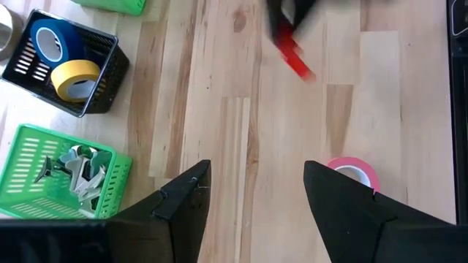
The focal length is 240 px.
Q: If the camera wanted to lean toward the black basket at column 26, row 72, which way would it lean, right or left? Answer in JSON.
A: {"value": "left"}
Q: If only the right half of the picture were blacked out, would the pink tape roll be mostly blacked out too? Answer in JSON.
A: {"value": "yes"}
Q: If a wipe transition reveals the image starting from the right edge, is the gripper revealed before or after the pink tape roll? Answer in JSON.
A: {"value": "after"}
